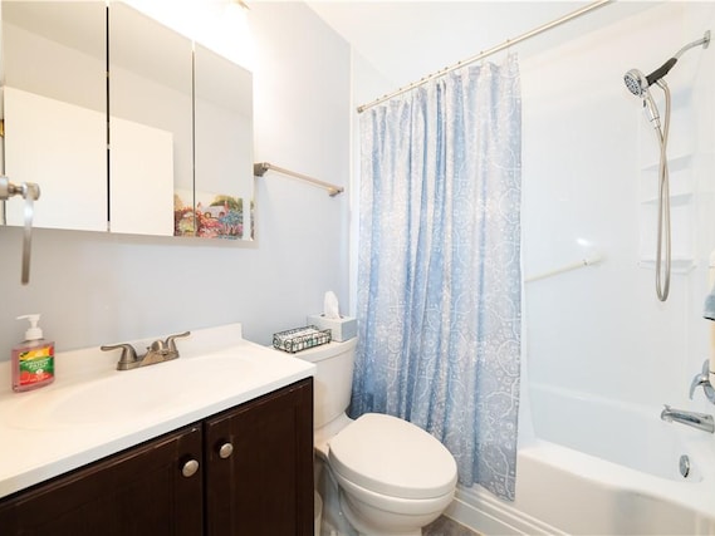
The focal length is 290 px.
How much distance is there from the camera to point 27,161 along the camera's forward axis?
73 cm

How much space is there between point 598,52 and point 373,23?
4.28 ft

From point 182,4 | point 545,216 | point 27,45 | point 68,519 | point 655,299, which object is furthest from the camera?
point 545,216

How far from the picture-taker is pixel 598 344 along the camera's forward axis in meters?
1.66

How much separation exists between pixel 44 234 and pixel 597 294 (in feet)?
7.97

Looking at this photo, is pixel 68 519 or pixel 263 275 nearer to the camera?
pixel 68 519

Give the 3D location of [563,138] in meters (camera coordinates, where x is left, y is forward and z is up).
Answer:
(-1.26, 1.75, 0.79)

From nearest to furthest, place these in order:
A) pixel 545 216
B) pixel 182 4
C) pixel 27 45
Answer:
1. pixel 27 45
2. pixel 182 4
3. pixel 545 216

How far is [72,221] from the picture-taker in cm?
79

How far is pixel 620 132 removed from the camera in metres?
1.60

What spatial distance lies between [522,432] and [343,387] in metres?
0.76

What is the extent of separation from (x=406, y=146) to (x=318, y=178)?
0.47 m

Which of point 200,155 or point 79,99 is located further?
point 200,155

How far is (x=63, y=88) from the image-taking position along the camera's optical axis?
78cm

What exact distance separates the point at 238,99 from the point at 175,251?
64cm

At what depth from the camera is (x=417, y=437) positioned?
3.64 ft

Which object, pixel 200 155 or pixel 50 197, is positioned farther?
pixel 200 155

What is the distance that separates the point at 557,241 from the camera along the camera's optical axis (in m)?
1.79

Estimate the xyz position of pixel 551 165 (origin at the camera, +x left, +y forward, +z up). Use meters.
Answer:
(-1.21, 1.79, 0.64)

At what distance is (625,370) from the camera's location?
1.59 metres

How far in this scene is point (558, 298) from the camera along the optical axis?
5.88 ft

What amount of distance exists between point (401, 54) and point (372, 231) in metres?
1.03

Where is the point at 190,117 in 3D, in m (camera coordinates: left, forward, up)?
(0.59, 1.02, 0.53)
